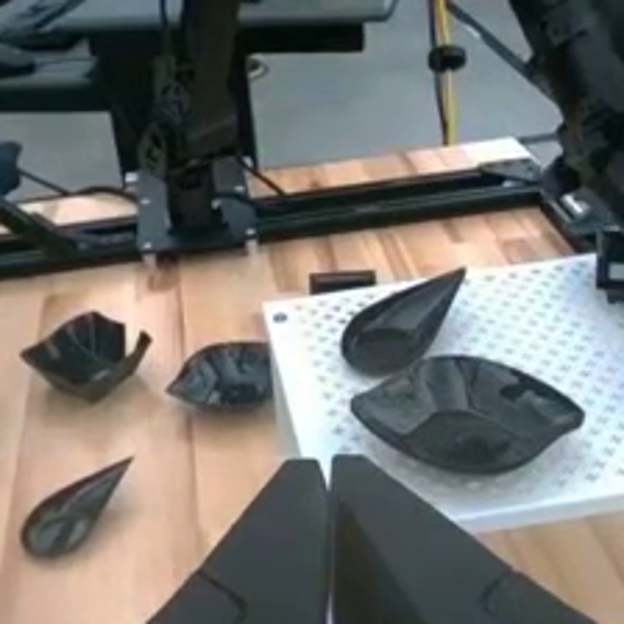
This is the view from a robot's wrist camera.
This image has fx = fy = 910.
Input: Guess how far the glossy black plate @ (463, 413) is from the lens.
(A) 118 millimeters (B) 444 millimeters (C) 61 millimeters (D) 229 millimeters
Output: B
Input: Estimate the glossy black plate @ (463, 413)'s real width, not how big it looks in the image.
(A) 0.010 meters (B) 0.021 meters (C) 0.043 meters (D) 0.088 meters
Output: D
